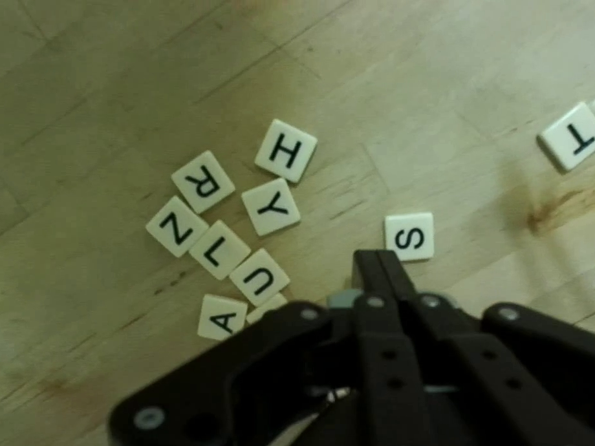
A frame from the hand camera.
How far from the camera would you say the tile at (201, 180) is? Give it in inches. 7.3 inches or so.
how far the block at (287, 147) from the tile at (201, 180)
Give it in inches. About 1.4 inches, straight-line.
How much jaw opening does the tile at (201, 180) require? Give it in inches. About 0.7 inches, judging by the image.
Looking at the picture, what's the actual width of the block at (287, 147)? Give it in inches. 0.7 inches
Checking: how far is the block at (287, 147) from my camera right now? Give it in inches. Roughly 7.1 inches from the viewpoint.
